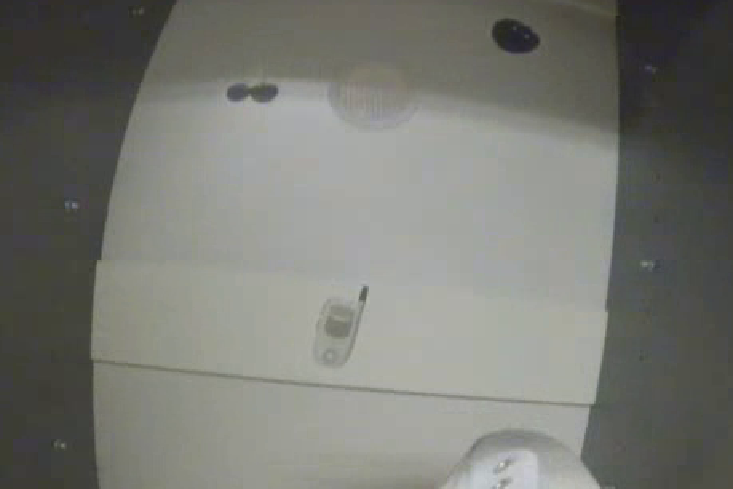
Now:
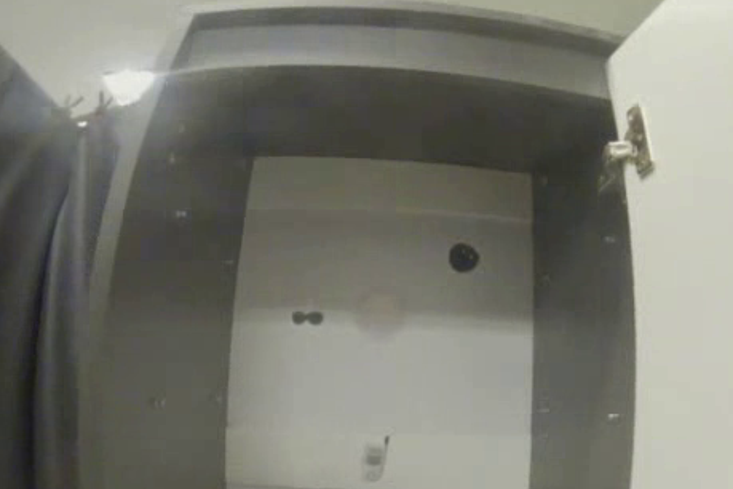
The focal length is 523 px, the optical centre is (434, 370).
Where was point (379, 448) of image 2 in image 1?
[349, 307]
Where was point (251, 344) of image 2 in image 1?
[158, 133]
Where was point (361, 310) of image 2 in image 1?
[343, 82]
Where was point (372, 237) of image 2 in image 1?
out of view
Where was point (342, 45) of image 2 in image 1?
out of view
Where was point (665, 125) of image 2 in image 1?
out of view
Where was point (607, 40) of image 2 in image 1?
out of view
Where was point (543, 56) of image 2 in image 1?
out of view
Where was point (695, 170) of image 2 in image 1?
out of view
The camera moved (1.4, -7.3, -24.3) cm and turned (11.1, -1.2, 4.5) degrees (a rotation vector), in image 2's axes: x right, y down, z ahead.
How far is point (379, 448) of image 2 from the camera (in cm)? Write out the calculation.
Match in image 1: (349, 307)
Lens distortion: too large to triangulate
Estimated depth ≈ 56.3 cm
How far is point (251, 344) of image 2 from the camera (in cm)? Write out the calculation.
Match in image 1: (158, 133)
Lens distortion: too large to triangulate
Estimated depth ≈ 55.7 cm
